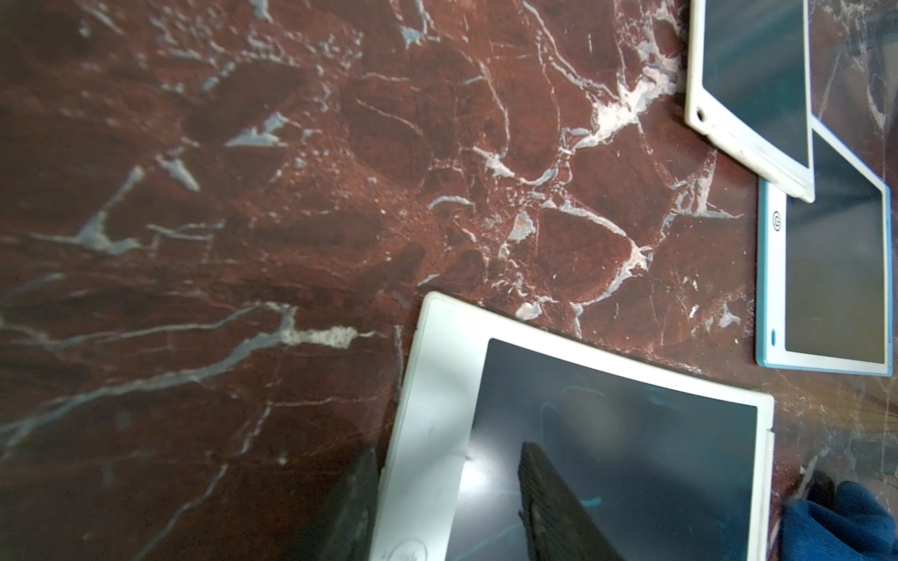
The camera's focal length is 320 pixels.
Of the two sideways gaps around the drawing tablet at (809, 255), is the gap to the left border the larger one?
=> yes
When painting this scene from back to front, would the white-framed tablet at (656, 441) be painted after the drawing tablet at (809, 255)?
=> yes
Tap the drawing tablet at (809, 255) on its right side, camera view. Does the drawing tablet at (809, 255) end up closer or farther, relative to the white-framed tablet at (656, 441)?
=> closer
